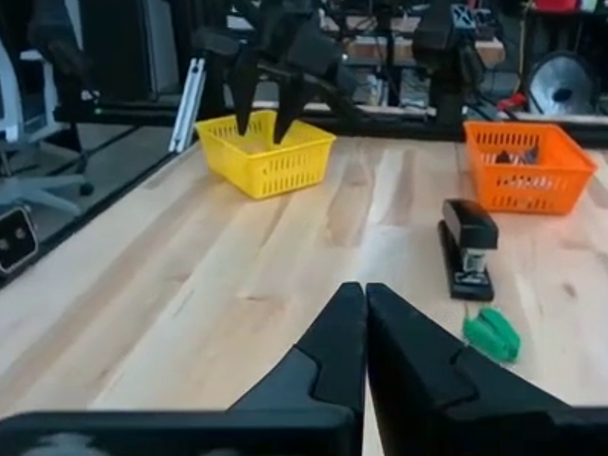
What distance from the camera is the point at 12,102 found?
83.21 inches

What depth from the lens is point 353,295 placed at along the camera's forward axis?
99 mm

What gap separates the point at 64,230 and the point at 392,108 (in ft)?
1.76

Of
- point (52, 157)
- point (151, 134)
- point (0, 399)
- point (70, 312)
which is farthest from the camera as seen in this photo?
point (52, 157)

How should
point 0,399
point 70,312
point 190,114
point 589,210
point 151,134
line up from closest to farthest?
point 0,399, point 70,312, point 589,210, point 190,114, point 151,134

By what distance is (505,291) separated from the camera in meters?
0.38

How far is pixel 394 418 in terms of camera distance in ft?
0.27

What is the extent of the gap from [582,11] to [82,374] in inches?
147.02

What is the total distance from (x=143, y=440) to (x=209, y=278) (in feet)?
1.25

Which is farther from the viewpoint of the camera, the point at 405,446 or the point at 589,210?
the point at 589,210

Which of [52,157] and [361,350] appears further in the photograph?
[52,157]

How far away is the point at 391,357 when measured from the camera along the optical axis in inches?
3.23

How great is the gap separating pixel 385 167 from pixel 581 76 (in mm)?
3411

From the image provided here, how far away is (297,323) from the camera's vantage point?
0.35 metres

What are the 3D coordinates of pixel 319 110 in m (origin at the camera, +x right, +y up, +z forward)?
(0.027, 0.190, 0.798)

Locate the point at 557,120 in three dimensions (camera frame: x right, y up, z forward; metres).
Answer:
(0.387, 0.164, 0.733)

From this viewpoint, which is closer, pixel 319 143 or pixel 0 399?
pixel 0 399

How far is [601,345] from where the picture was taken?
32.3 centimetres

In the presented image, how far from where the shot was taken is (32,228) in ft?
1.41

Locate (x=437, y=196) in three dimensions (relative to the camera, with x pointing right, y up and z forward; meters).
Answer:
(0.148, 0.035, 0.542)

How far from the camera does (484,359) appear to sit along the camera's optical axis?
70 mm

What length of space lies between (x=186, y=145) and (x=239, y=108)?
0.583 feet

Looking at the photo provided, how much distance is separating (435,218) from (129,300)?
0.30m
